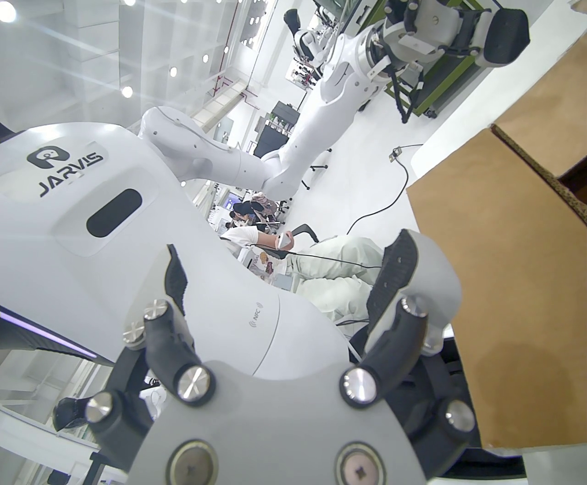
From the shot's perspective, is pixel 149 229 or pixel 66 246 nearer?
pixel 66 246

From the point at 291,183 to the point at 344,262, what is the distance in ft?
1.845

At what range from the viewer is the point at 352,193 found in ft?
7.688

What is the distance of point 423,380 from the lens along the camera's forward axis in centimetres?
6.8

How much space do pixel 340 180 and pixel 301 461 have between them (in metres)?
2.963

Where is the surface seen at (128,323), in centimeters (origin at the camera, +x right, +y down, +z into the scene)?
(-5.9, 3.3, 8.0)

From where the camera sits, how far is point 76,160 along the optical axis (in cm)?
20.6

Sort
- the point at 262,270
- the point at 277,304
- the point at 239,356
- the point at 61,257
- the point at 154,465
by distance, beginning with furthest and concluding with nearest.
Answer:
1. the point at 262,270
2. the point at 277,304
3. the point at 239,356
4. the point at 61,257
5. the point at 154,465

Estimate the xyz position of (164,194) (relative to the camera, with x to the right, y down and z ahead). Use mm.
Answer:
(-155, -54, 279)

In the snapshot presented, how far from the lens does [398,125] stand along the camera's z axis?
2.069 metres

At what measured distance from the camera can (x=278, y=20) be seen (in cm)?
441.0

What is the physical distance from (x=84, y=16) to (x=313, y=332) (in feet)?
12.547

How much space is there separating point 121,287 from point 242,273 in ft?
0.570

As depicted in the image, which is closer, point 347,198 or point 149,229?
point 149,229

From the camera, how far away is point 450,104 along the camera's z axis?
1.498 metres

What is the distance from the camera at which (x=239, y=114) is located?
513.4 centimetres

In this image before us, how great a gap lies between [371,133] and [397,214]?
4.935 feet

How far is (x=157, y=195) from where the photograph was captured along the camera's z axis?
0.889ft

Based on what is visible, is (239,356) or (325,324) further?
(325,324)

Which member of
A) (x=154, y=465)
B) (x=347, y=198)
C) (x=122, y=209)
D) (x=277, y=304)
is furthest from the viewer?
(x=347, y=198)

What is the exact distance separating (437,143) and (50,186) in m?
0.723

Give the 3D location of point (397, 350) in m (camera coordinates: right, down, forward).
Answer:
(0.034, 0.034, 0.063)

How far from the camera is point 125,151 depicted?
24.9 centimetres
